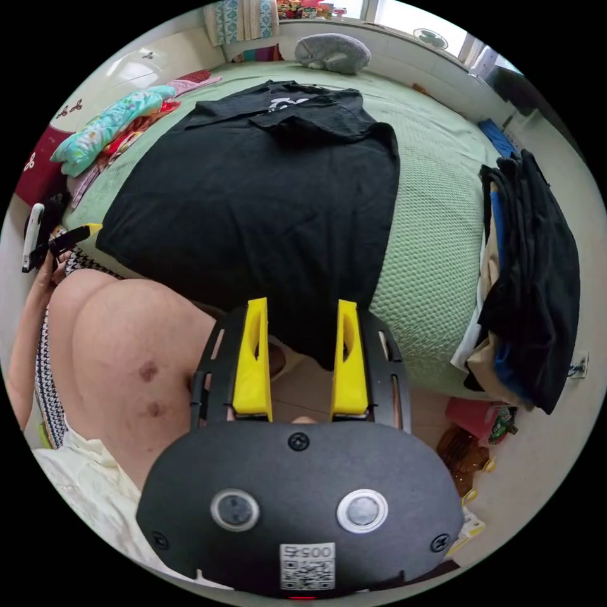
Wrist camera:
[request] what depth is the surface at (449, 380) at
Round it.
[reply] Around 18 cm.
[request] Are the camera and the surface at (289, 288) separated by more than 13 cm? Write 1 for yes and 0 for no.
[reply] 1
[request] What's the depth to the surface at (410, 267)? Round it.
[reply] Around 16 cm.
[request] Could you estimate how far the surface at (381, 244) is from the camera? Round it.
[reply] Around 16 cm.
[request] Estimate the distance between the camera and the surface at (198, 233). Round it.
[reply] Around 17 cm.
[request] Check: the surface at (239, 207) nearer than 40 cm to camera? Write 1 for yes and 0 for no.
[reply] 1
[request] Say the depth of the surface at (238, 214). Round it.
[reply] Around 17 cm.
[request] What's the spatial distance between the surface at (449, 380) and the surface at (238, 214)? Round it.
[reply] Around 33 cm.
